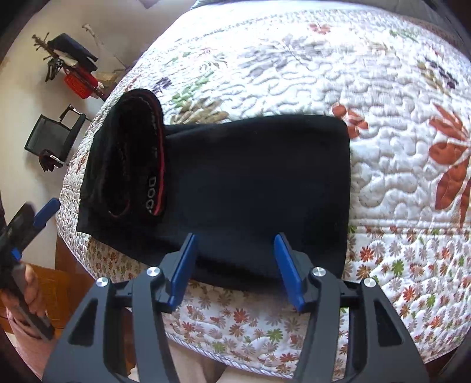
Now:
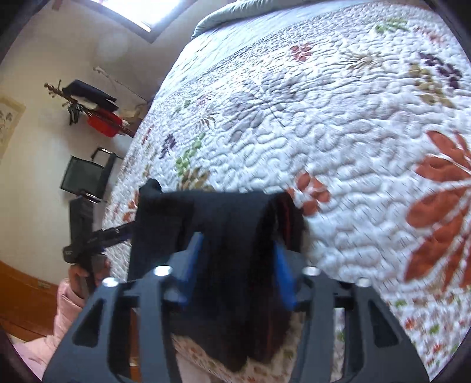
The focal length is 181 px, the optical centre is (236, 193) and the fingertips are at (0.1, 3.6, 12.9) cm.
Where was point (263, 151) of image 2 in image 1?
[291, 84]
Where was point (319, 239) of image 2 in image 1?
[364, 160]
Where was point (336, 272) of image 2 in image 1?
[383, 194]
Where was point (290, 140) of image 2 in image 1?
[320, 80]
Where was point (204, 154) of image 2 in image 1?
[213, 87]
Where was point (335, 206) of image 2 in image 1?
[374, 134]
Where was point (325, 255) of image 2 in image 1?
[372, 176]
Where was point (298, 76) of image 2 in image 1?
[321, 41]
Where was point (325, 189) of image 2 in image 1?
[363, 119]
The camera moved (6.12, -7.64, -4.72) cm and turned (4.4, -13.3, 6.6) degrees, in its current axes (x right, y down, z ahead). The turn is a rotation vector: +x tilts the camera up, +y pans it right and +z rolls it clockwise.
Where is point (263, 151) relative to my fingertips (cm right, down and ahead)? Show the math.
Match in image 1: (291, 84)
Lens distortion: too large to triangulate
Depth ≈ 22.6 cm
Right of the camera ≈ 3.5 cm
Down from the camera ≈ -5.4 cm
From the fingertips = (right, down, depth) - fingertips = (3.5, -5.4, 22.6) - (0.1, 3.6, 12.9) = (3.4, -9.0, 9.7) cm
Is that point where the fingertips would close? no
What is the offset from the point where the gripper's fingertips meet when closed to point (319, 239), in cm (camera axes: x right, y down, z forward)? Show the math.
Match in image 1: (364, 160)
Lens distortion: too large to triangulate
Depth ≈ 15.0 cm
Right of the camera ≈ 7.6 cm
Down from the camera ≈ 4.2 cm
From the fingertips = (right, down, depth) - fingertips = (7.6, 4.2, 15.0) - (0.1, 3.6, 12.9) = (7.5, 0.6, 2.1) cm
Is that point where the fingertips would close? no
